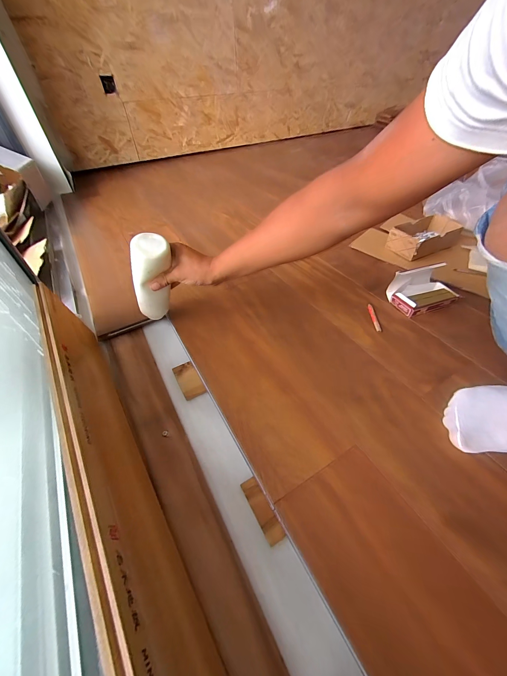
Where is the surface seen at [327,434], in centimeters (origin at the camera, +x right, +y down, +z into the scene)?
(11.7, 15.2, 41.1)

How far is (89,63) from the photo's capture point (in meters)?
1.072

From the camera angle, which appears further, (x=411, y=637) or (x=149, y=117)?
(x=149, y=117)

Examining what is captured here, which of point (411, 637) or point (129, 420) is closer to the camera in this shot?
point (411, 637)

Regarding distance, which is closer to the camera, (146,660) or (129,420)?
(146,660)

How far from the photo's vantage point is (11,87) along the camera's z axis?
86.6cm

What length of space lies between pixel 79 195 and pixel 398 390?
1374mm

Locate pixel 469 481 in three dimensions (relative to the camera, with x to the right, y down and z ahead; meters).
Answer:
(0.298, 0.198, 0.360)

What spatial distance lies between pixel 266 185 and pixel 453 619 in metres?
1.337

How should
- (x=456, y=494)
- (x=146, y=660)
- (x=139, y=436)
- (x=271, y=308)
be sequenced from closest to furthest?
(x=146, y=660), (x=456, y=494), (x=139, y=436), (x=271, y=308)

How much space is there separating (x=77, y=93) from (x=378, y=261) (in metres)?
1.413

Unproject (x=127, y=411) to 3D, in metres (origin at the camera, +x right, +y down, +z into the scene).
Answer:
(-0.219, 0.128, 0.454)

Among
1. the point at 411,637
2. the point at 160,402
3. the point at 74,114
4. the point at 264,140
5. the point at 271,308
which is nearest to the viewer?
the point at 411,637

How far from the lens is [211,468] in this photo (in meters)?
0.397

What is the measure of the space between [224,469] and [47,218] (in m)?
1.080

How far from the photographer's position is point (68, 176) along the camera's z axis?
107.5 cm

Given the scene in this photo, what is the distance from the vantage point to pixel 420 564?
0.301 metres

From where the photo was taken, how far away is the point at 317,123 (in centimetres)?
170.8

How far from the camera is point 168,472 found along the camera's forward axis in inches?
15.22

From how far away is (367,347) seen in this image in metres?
0.529

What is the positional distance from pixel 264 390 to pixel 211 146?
1628 millimetres

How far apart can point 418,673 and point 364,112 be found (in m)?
2.423

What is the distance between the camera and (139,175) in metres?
1.222
